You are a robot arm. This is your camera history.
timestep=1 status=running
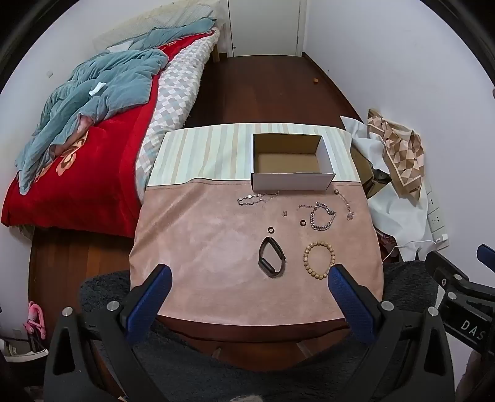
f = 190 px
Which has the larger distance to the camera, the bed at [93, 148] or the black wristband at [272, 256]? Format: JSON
{"estimate": "bed"}
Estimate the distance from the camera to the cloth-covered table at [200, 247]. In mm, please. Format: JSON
{"estimate_mm": 390}
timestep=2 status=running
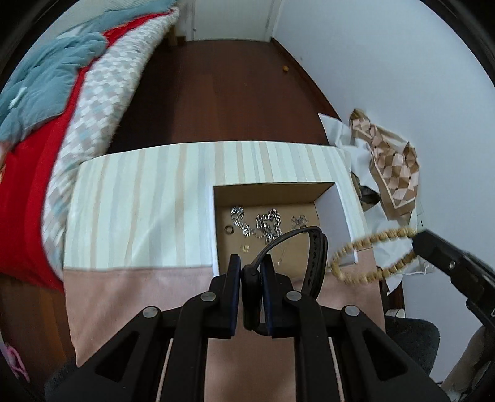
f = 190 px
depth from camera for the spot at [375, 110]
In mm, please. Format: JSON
{"estimate_mm": 715}
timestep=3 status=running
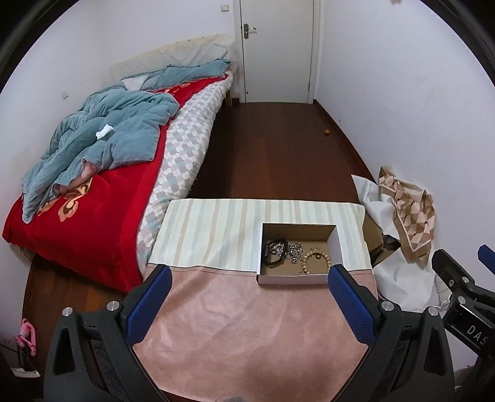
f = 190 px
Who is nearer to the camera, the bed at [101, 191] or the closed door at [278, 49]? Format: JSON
{"estimate": "bed"}
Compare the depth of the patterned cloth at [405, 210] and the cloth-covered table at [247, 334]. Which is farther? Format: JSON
{"estimate": "patterned cloth"}
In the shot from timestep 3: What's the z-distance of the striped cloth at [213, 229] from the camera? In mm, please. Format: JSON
{"estimate_mm": 498}
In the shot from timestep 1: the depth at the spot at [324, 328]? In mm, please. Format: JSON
{"estimate_mm": 309}
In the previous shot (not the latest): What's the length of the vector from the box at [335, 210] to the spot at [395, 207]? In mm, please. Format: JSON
{"estimate_mm": 562}
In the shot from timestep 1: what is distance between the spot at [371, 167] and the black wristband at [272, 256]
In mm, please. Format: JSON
{"estimate_mm": 729}
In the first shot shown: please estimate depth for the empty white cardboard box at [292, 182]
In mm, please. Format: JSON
{"estimate_mm": 408}
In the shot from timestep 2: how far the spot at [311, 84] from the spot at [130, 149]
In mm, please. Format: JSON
{"estimate_mm": 1332}
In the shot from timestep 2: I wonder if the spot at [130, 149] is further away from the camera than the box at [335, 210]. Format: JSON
{"estimate": true}
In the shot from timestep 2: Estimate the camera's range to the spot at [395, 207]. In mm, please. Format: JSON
{"estimate_mm": 592}
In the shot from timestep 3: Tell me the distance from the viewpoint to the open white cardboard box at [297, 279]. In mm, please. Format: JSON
{"estimate_mm": 361}
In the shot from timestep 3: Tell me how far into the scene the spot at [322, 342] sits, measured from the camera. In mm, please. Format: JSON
{"estimate_mm": 309}
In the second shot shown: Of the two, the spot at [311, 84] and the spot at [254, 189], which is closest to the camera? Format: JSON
{"estimate": "spot at [254, 189]"}
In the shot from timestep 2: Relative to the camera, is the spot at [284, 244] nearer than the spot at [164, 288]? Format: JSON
{"estimate": false}
